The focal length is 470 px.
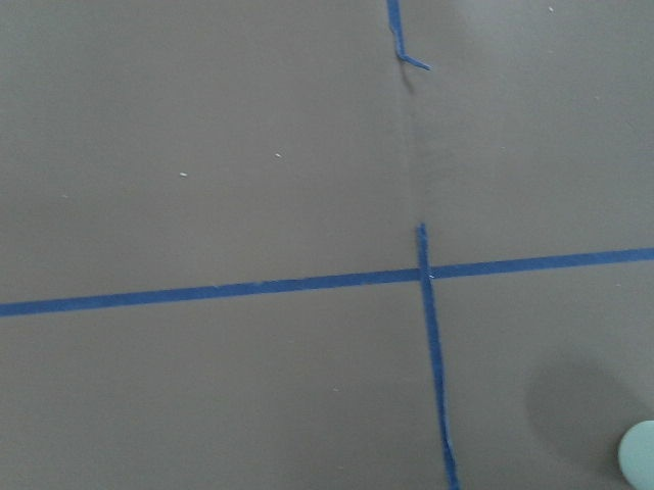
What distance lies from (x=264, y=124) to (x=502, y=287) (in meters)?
0.233

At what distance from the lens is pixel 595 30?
1.310ft

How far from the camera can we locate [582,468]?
1.217 feet

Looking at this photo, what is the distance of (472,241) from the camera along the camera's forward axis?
383 mm

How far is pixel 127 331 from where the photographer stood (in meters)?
0.371

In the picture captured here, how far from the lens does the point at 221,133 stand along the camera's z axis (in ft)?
1.260

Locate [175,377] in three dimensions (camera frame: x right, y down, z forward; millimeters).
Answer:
(-118, 101, 369)

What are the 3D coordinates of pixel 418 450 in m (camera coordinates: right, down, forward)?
(0.071, 0.159, 0.369)

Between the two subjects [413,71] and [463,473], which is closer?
[463,473]

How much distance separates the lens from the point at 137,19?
38.9 centimetres

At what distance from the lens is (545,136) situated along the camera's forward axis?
1.284 ft

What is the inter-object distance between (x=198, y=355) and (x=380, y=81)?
0.266m

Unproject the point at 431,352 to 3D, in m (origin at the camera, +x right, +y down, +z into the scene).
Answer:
(0.083, 0.084, 0.376)

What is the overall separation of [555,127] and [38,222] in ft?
1.396

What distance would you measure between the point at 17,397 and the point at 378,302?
0.290m

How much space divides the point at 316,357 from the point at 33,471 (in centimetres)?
23.4

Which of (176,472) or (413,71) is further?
(413,71)

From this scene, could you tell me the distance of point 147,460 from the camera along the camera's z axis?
364 mm

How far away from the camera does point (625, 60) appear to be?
0.398 m

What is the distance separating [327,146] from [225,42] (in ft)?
0.396
